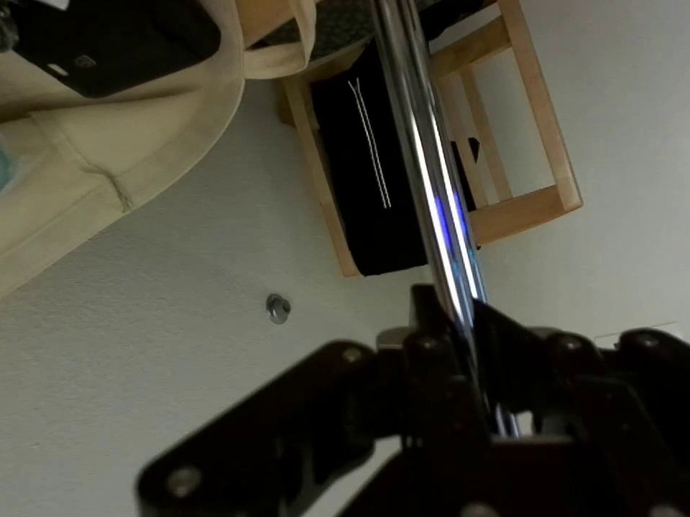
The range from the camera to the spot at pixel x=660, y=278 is fifty-nine inches.
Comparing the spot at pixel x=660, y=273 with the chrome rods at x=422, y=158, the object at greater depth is the spot at pixel x=660, y=273.
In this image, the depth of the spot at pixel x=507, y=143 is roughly forty-one inches.
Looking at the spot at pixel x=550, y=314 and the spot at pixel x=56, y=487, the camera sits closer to the spot at pixel x=56, y=487.
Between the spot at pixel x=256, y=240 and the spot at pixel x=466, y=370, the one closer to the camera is the spot at pixel x=466, y=370.
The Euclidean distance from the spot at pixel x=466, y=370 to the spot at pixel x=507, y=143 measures thirty-nine inches.
